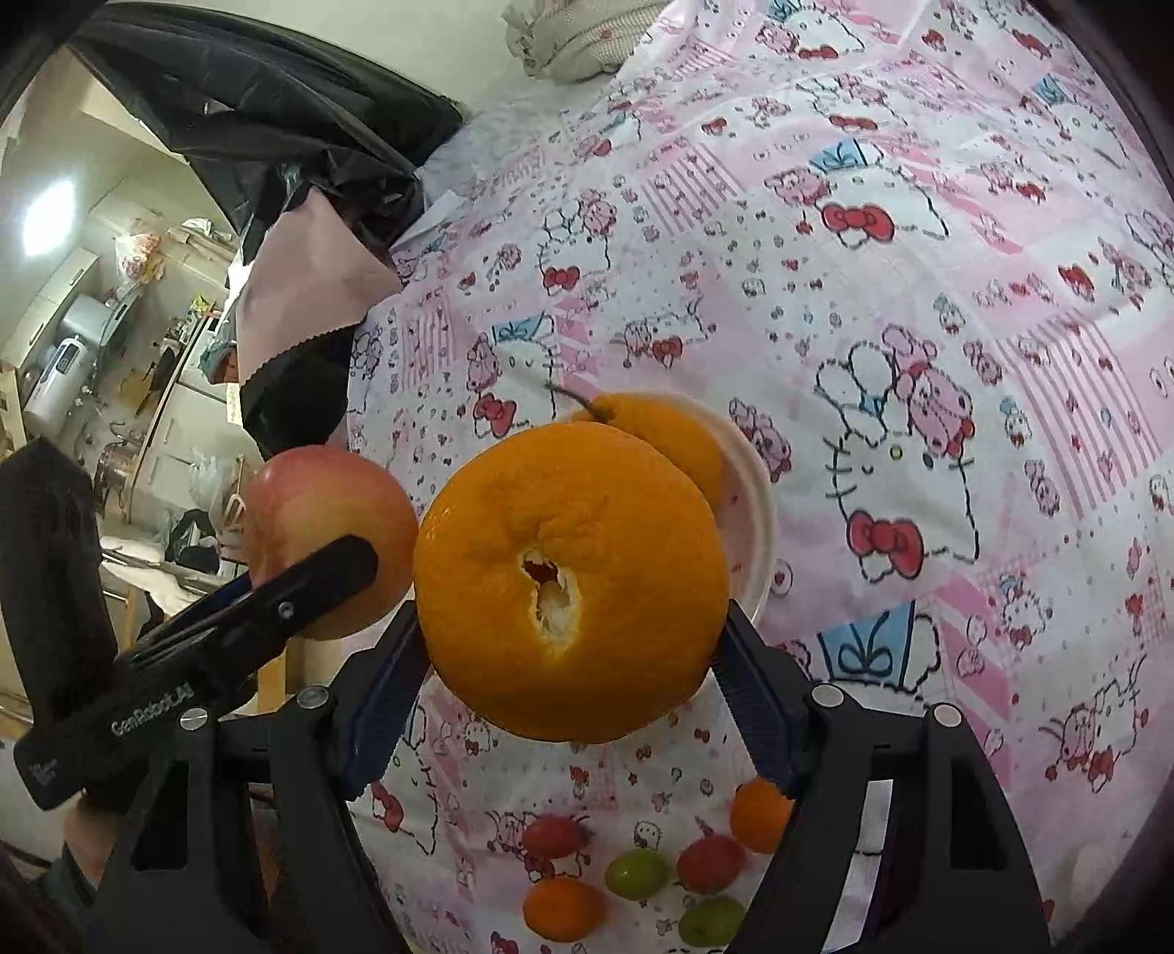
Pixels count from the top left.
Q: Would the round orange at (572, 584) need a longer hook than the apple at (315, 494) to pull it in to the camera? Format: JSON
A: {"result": "no"}
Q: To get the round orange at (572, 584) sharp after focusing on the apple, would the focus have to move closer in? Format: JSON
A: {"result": "yes"}
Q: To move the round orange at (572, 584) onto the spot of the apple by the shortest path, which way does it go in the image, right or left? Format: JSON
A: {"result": "left"}
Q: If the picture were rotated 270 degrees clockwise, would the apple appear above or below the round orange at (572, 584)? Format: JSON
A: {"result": "below"}
